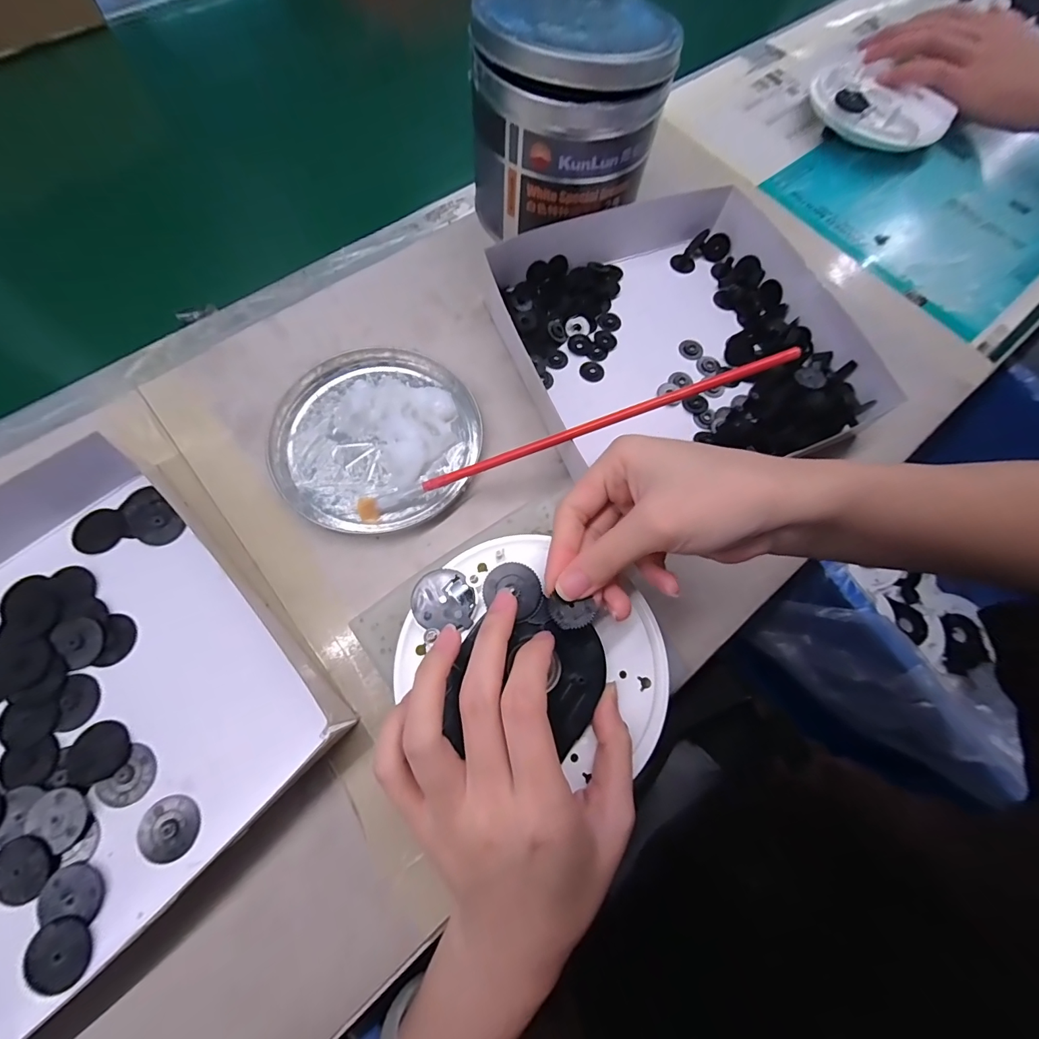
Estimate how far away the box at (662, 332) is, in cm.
30.6
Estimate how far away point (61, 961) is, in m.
0.189
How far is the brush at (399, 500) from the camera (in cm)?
24.7
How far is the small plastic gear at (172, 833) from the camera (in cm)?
20.7
